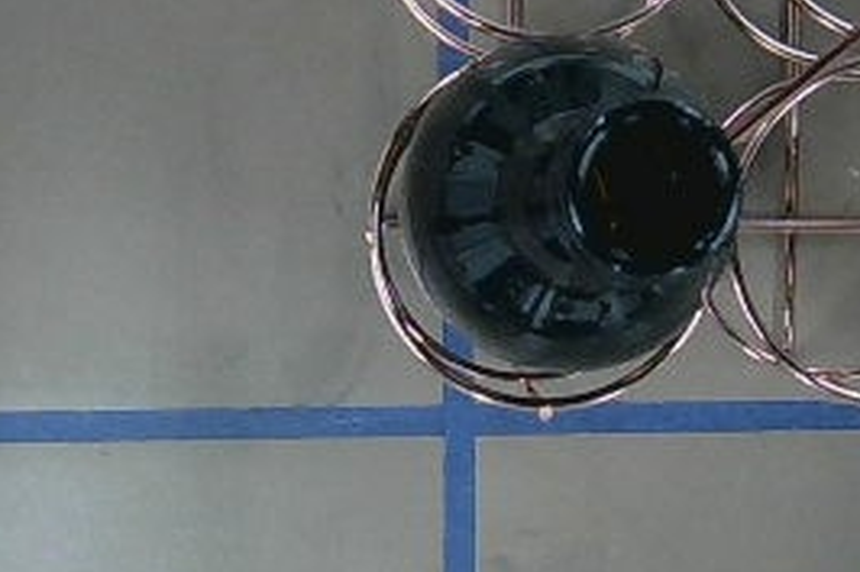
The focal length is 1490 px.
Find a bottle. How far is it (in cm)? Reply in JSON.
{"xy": [573, 192], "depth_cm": 21.8}
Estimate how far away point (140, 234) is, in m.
0.467
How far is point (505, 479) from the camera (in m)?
0.478
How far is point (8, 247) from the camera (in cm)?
46.6
